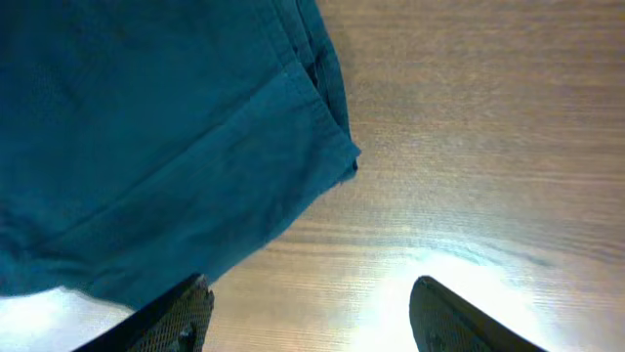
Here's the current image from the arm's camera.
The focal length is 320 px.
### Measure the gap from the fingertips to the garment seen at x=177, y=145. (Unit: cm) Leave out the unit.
20

